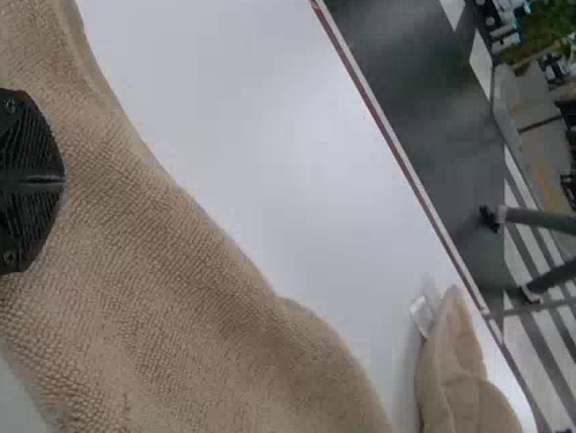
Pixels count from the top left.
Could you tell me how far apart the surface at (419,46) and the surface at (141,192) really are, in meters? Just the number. 4.62
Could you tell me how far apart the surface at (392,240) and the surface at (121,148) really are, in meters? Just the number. 0.29
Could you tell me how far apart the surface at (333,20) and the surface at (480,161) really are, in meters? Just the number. 2.47
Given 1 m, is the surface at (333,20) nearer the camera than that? nope
